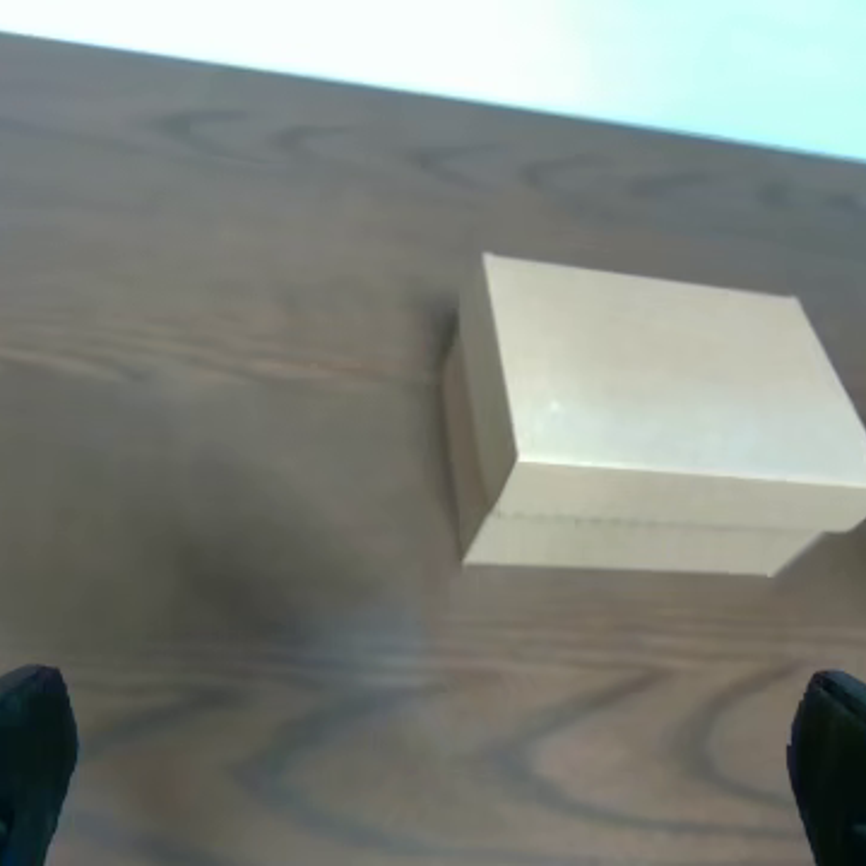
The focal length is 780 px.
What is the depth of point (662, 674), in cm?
40.3
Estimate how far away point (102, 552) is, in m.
0.375
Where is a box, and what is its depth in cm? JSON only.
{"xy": [657, 443], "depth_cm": 35.7}
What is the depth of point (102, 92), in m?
0.594
